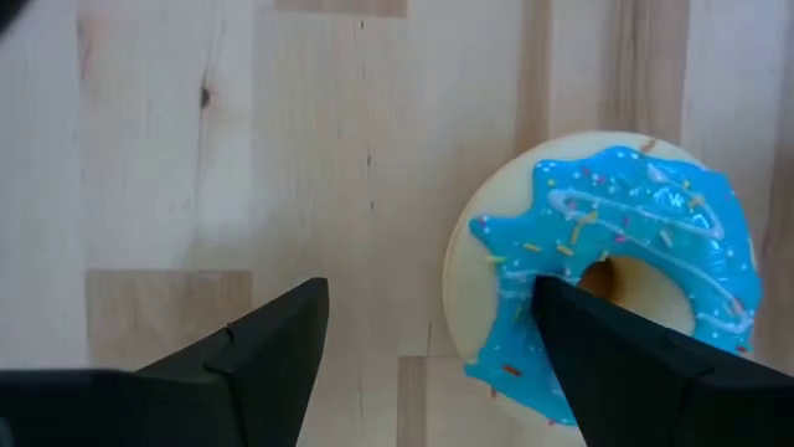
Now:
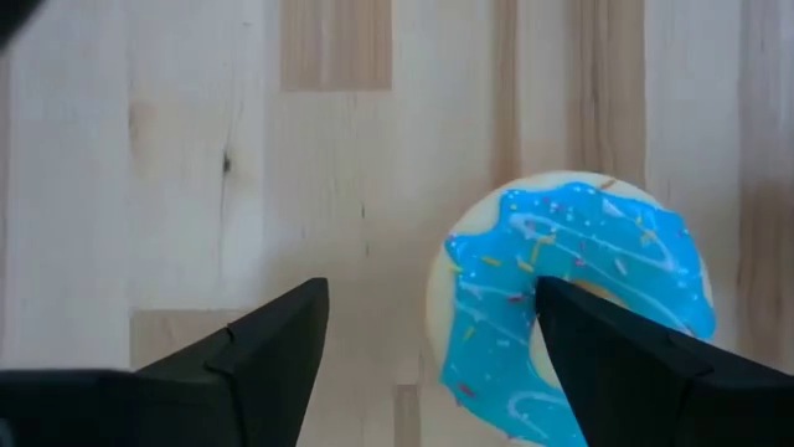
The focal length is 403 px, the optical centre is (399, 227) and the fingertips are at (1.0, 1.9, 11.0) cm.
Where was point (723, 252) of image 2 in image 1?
[755, 217]
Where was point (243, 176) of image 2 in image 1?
[226, 113]
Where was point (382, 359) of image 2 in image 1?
[387, 329]
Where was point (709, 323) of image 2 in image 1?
[757, 293]
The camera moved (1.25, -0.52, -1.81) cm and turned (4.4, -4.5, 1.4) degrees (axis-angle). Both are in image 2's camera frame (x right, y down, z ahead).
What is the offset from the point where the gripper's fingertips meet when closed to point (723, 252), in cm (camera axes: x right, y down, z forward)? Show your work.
Match in image 1: (755, 217)
Lens distortion: small
With the camera's turn undone = (755, 217) rotated by (-4.4, 4.5, -1.4) degrees = (816, 239)
Parallax in x = 816 - 723 = 93 px
Pixels from centre = 816 - 399 = 417 px
Depth = (focal length * move right - pixels from centre * move ahead) / parallax = (403 * 1.25 - 417 * (-1.81)) / 93 = (503.75 - (-754.77)) / 93 = 1258.52 / 93 = 13.5 cm
Right of the camera: about 11.0 cm
Down from the camera: about 0.9 cm
From the fingertips = (right, down, depth) - fingertips = (11.0, 0.9, 13.5) - (1.0, 1.9, 11.0) = (10.0, -1.0, 2.5) cm
If I closed now, would that point be between the fingertips? no
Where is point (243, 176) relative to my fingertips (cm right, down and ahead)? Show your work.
Match in image 1: (226, 113)
Lens distortion: small
With the camera's turn undone = (226, 113) rotated by (-4.4, 4.5, -1.4) degrees = (263, 152)
Parallax in y = 152 - 176 = -24 px
Pixels from centre = 152 - 227 = -75 px
Depth = (focal length * move down - pixels from centre * move ahead) / parallax = (403 * (-0.52) - (-75) * (-1.81)) / (-24) = (-209.56 - 135.75) / (-24) = -345.31 / (-24) = 14.4 cm
Right of the camera = (x - centre x) * depth / focal length = (243 - 399) * 14.4 / 403 = -5.6 cm
Down from the camera = (y - centre y) * depth / focal length = (176 - 227) * 14.4 / 403 = -1.8 cm
From the fingertips = (right, down, depth) - fingertips = (-5.6, -1.8, 14.4) - (1.0, 1.9, 11.0) = (-6.6, -3.7, 3.4) cm
If I closed now, would that point be between the fingertips? no
